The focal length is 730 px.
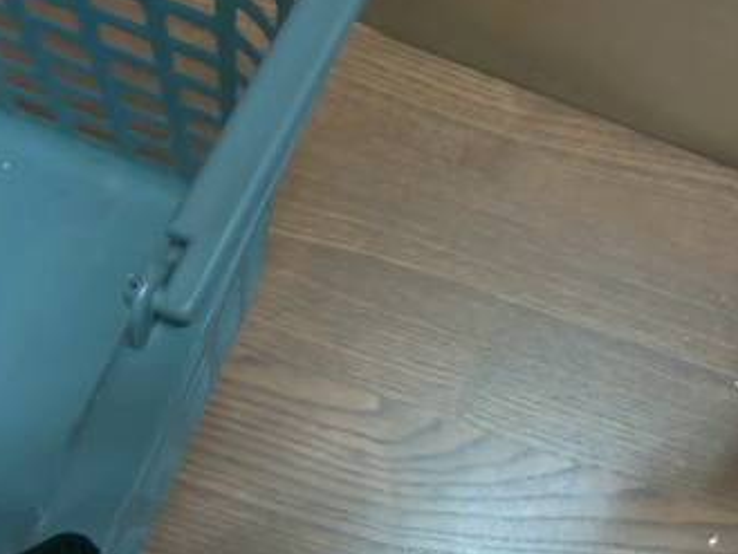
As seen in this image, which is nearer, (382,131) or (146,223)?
(146,223)

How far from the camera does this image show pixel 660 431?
45.5 centimetres

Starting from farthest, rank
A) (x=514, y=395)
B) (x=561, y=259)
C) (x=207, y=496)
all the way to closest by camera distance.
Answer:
(x=561, y=259) → (x=514, y=395) → (x=207, y=496)

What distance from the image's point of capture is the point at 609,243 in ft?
1.643

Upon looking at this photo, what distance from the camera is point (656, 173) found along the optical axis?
0.525m

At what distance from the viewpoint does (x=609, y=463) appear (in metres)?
0.445

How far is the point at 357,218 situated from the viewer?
492mm

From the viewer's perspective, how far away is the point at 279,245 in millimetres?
480

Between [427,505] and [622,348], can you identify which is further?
[622,348]

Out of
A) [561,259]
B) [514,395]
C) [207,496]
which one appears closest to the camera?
[207,496]

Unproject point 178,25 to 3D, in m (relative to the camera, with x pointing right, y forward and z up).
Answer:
(-0.086, 0.353, 0.115)

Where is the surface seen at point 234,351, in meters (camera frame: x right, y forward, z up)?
(-0.080, 0.454, -0.046)

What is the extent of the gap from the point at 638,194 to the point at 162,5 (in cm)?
34.7

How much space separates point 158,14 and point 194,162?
11.2 centimetres

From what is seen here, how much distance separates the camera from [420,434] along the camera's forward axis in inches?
17.44

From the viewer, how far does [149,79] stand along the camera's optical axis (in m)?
0.392

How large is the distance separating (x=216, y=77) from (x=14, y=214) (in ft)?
0.538

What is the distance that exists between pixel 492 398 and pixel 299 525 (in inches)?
5.51

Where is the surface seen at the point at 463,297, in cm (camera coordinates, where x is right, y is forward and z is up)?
(6.3, 47.8, -1.4)

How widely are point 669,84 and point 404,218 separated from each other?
0.680ft

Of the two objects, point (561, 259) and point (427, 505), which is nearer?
point (427, 505)

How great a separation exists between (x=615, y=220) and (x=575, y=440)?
16.3 cm

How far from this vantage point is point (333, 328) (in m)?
0.463
